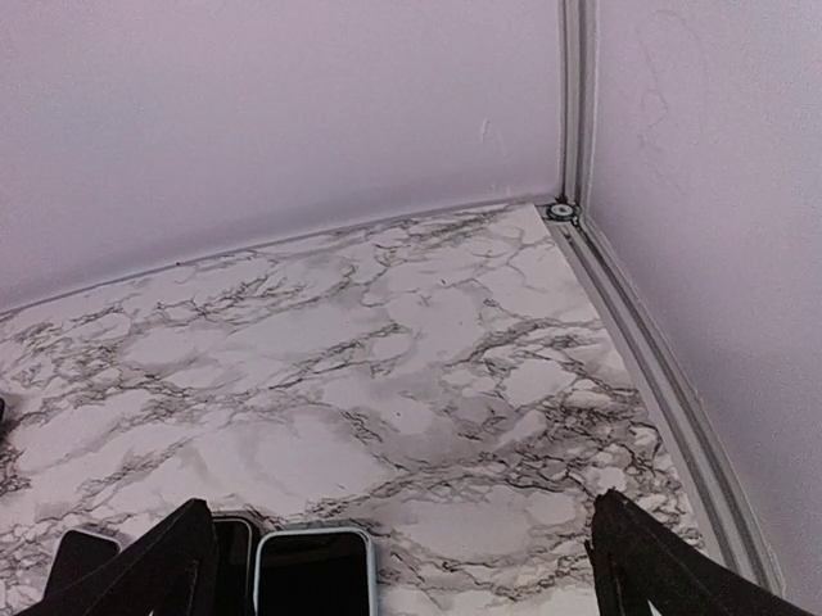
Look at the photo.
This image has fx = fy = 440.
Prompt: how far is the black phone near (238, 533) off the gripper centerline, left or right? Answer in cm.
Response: Relative to the jaws, the side-to-side position of the black phone near (238, 533) is 10.8 cm left.

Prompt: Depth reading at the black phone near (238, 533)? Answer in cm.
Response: The camera is separated from the black phone near (238, 533) by 25.4 cm.

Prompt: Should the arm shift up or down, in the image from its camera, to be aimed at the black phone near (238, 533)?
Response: Per the wrist feed, pointing the jaws at the black phone near (238, 533) needs a move down.

